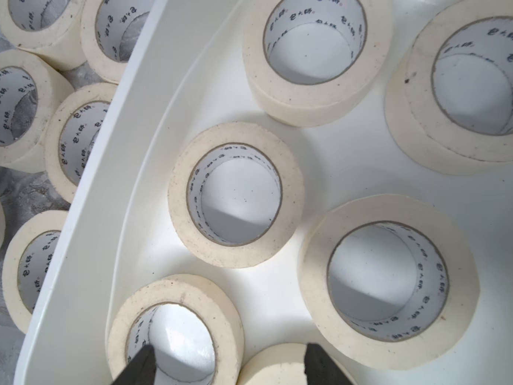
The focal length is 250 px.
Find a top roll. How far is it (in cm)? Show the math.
Position in the image: (299, 104)
Opposite edges: (244, 63), (382, 63)
Size in pixels = 382 - 244 = 138 px
True size ≈ 11.1 cm
Distance from the camera = focal length * true size / size in pixels = 250 * 11.1 / 138 = 20.1 cm
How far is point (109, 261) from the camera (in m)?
0.219
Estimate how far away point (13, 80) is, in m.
0.297
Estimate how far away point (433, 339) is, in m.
0.174
